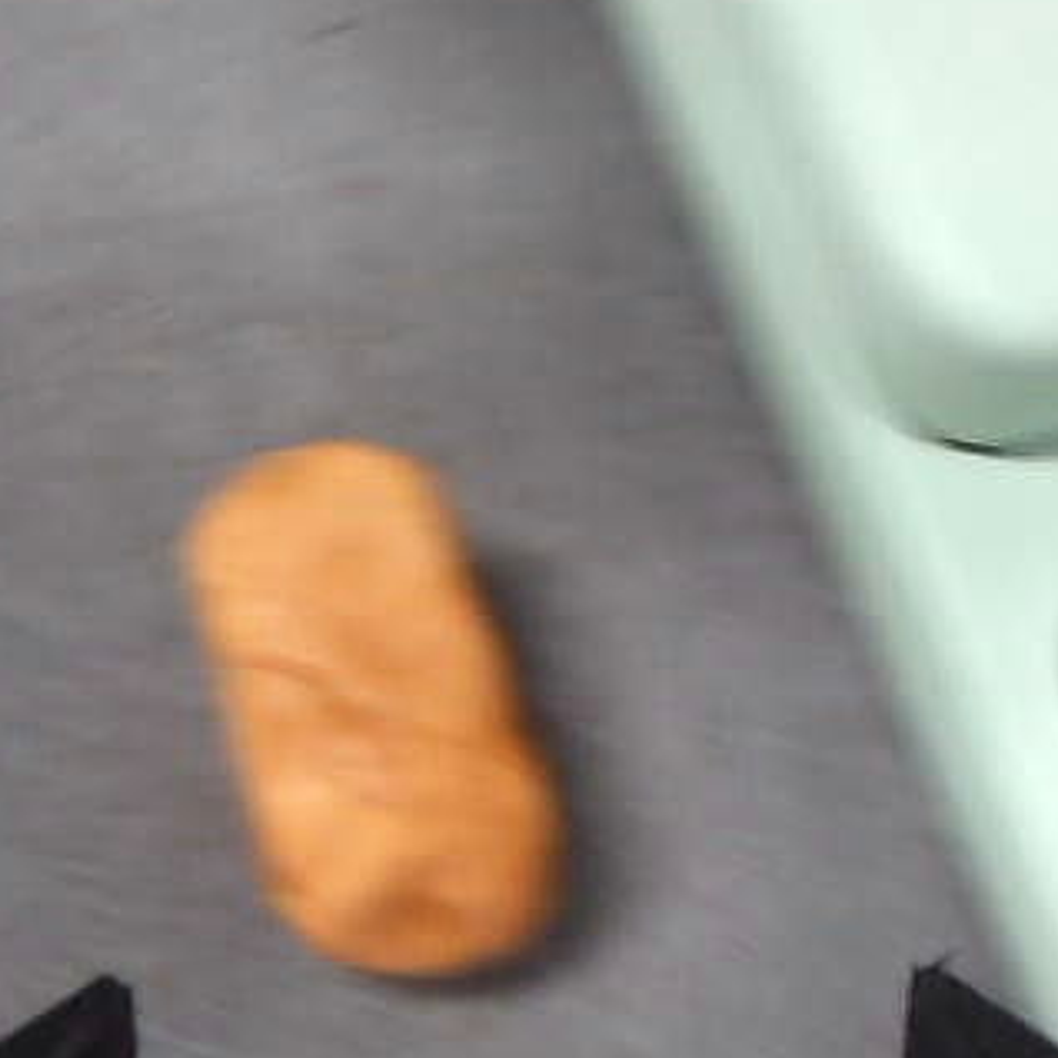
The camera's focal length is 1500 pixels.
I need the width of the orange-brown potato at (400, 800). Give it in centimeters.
4.9 centimeters

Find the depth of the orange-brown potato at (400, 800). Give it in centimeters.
24.5 centimeters

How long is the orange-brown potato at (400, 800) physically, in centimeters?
9.5 centimeters

